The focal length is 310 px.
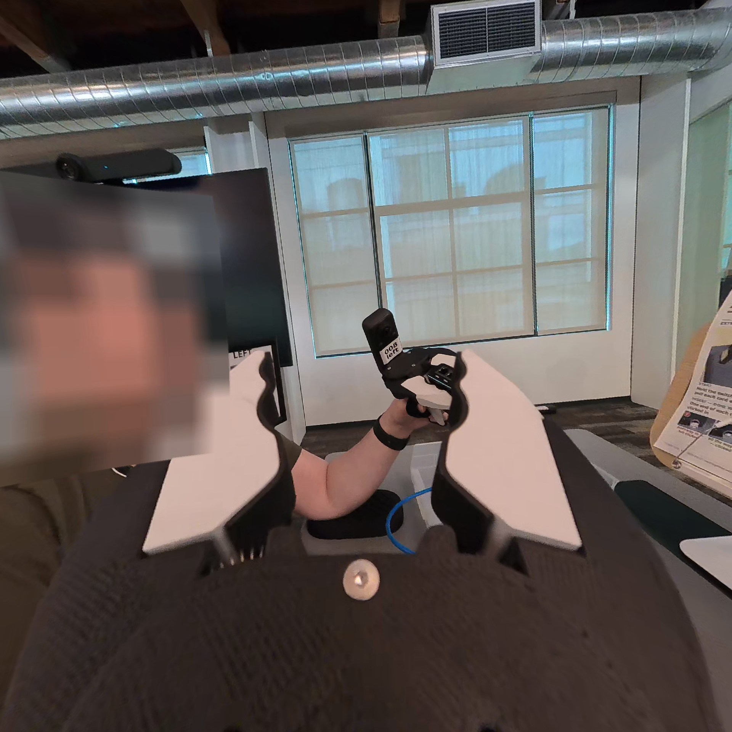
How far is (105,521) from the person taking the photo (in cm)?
6.2

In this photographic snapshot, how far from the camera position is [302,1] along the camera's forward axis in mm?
2261

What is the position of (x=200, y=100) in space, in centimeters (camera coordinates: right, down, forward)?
(-114.8, -184.4, 213.3)

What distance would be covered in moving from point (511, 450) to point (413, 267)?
10.399ft

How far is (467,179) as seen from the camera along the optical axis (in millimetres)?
2936

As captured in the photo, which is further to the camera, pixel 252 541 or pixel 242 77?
pixel 242 77

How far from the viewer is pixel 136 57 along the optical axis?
2454mm

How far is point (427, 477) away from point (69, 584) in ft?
2.24

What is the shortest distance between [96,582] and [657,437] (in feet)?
2.18

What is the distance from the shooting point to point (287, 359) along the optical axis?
5.249 ft

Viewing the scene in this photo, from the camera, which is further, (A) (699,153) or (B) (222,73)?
(A) (699,153)

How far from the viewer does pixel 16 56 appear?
94.77 inches

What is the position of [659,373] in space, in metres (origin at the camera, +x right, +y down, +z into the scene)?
(2.687, 0.071, 2.809)

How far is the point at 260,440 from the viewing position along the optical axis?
82mm

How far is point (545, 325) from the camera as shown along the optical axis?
312.9 cm

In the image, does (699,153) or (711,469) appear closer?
(711,469)
